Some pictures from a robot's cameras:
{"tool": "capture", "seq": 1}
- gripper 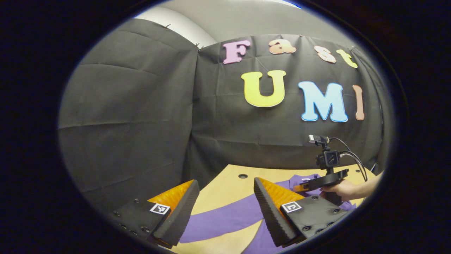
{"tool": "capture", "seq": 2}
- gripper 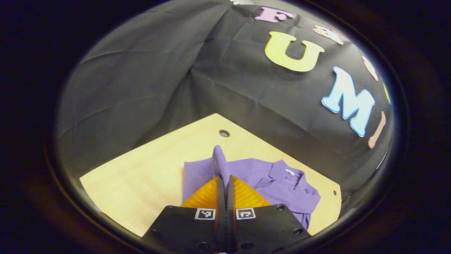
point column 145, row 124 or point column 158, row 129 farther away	point column 158, row 129
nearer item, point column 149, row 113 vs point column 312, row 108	point column 312, row 108
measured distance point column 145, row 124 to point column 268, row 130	88 centimetres
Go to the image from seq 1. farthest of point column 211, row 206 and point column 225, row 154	point column 225, row 154
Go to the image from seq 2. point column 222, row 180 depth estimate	12 centimetres
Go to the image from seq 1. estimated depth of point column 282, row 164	66 centimetres
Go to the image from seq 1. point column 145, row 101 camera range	55 centimetres
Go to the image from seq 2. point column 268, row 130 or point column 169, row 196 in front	point column 169, row 196
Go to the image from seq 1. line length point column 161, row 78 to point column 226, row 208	90 centimetres
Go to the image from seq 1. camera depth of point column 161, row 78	61 centimetres
